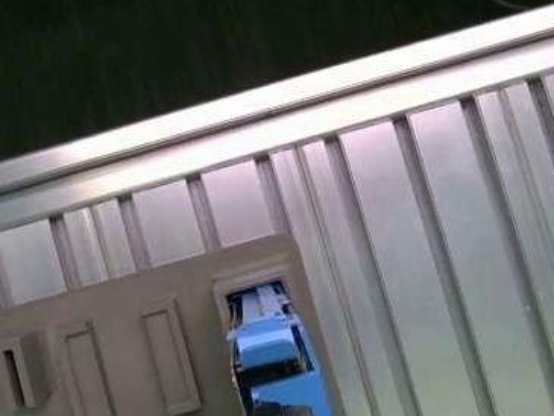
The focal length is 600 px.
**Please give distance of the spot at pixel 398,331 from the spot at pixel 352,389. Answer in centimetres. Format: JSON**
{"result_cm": 4.0}

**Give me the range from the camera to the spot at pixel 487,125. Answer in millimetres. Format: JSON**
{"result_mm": 338}

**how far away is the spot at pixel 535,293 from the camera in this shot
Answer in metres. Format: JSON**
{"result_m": 0.340}

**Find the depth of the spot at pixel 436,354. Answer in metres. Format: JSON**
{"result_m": 0.338}

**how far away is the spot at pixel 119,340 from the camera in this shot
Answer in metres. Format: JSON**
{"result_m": 0.320}

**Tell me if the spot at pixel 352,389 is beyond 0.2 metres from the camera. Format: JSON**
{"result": true}

